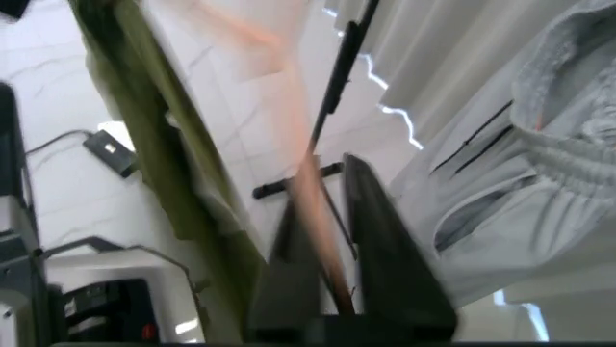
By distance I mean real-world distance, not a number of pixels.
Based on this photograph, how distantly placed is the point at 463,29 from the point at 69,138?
5.041ft

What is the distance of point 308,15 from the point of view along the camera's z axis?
5.932ft

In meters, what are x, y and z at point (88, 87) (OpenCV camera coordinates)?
(-0.931, -0.364, 1.312)

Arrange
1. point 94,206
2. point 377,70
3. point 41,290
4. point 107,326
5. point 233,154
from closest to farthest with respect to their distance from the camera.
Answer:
point 41,290
point 107,326
point 94,206
point 233,154
point 377,70

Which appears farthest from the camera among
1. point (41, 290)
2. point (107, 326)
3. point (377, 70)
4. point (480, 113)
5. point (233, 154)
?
point (377, 70)

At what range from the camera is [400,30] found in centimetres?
138.2

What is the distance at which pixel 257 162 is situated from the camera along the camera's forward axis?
1329 mm

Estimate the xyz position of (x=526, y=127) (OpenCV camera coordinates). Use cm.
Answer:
(24.4, -5.0, 34.1)

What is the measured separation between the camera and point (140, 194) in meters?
1.149

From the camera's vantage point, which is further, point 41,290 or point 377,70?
point 377,70

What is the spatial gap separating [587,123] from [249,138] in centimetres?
120.9

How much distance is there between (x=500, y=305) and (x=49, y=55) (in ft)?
7.063

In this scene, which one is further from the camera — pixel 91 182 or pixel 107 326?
pixel 91 182

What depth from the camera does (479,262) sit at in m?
0.325

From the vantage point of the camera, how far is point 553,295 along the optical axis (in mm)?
1028

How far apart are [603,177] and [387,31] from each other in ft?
4.699

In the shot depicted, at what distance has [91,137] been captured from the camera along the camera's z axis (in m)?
1.183

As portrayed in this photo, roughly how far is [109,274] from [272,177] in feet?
2.201

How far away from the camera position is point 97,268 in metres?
0.795

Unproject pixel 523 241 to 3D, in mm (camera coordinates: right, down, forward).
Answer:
(202, 64, 286)

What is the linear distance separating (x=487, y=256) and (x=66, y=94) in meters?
1.573

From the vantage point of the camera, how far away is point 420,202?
580mm

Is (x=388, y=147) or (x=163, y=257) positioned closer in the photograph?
(x=163, y=257)
